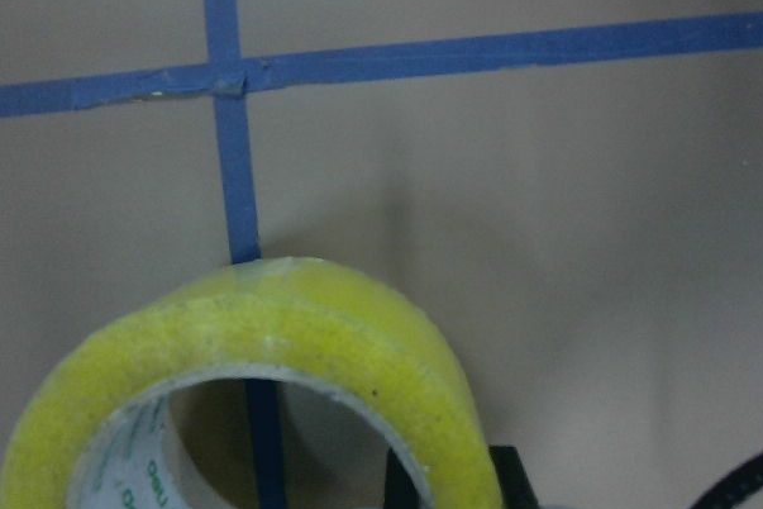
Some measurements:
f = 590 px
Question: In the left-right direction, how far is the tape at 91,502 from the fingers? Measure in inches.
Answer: 3.4 in to the left

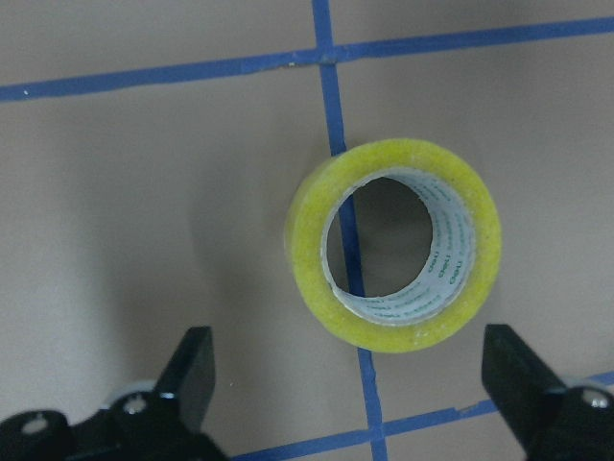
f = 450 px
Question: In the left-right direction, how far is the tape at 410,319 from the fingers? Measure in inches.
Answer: 1.4 in to the right

